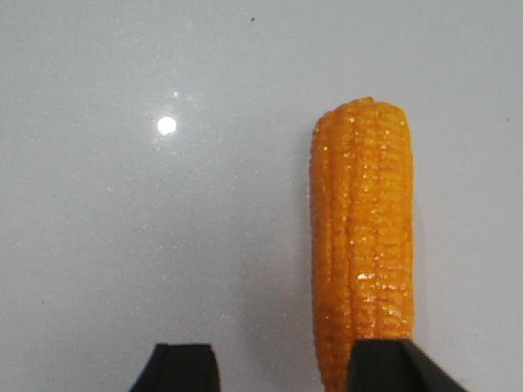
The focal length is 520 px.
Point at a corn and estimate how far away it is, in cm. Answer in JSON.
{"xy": [361, 149], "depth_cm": 20.7}
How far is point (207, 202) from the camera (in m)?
0.251
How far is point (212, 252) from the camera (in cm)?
24.3
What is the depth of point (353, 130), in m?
0.211
